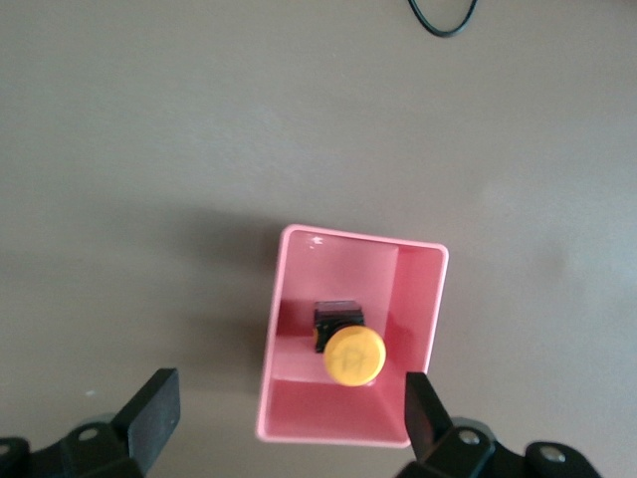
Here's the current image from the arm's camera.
Query: am i right that pixel (363,167) is further from camera than pixel (589,448)
Result: no
Query: I'm checking: pixel (554,18) further than 500 mm from the camera?
Result: no
Query: I'd like the distance from the camera to pixel (544,36). [millimetres] Number only.
Result: 313
Query: Estimate how far from the lens pixel (215,207) is. [millimetres] Number only.
Result: 294
Query: Checking: how far is pixel (193,26) from my camera right now, in millimetres? Number only.
Result: 276
Query: Estimate the camera's range to pixel (328,239). [millimetres] Number only.
Result: 307
Query: Find the distance between pixel (193,26) and pixel (215,207). [millimetres] Number only.
Result: 131
